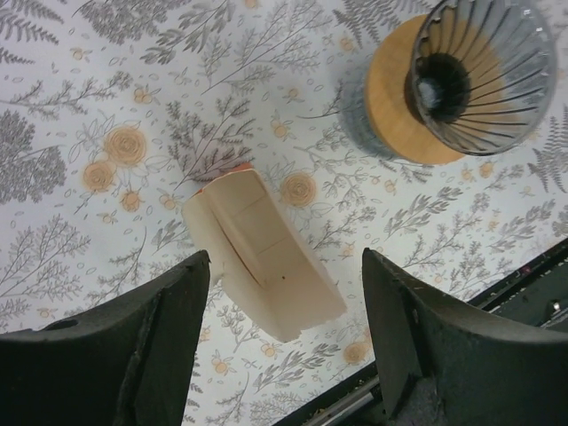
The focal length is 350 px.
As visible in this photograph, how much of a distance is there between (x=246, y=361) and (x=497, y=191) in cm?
36.6

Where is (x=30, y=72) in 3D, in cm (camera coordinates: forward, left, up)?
(32.3, 24.3, 13.3)

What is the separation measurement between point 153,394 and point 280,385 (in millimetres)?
359

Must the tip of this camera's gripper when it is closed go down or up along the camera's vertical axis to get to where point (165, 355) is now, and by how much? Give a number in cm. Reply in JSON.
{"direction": "down", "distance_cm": 2.0}

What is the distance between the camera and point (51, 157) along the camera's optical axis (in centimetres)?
33.6

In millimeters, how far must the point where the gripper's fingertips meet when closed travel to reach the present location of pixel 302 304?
128

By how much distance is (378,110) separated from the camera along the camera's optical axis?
277 millimetres

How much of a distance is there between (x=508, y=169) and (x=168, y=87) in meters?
0.41

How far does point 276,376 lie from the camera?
1.337ft

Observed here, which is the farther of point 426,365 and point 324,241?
point 324,241

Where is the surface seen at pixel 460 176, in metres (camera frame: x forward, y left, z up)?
(0.414, -0.204, 0.045)

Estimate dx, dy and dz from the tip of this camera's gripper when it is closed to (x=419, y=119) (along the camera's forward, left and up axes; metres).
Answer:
(0.131, -0.107, 0.096)

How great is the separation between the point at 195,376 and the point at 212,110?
0.963 ft

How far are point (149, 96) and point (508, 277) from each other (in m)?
0.48

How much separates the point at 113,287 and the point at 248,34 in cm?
29.7

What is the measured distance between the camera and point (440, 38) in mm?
263

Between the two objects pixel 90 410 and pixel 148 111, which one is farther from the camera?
pixel 148 111

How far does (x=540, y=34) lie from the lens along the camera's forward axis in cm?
23.7

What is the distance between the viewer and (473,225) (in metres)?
0.43

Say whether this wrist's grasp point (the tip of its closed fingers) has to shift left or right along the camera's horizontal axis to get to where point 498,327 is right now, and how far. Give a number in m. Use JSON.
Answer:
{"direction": "right", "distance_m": 0.045}

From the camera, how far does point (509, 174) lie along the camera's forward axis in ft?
1.40

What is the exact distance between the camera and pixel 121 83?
1.108ft

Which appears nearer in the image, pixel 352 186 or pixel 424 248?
pixel 352 186

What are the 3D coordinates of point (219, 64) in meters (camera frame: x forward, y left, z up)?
(0.351, 0.071, 0.152)

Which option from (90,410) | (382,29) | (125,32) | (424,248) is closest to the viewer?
(90,410)

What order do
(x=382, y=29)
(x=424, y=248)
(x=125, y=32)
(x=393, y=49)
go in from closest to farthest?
(x=393, y=49) → (x=125, y=32) → (x=382, y=29) → (x=424, y=248)

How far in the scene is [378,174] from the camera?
1.300ft
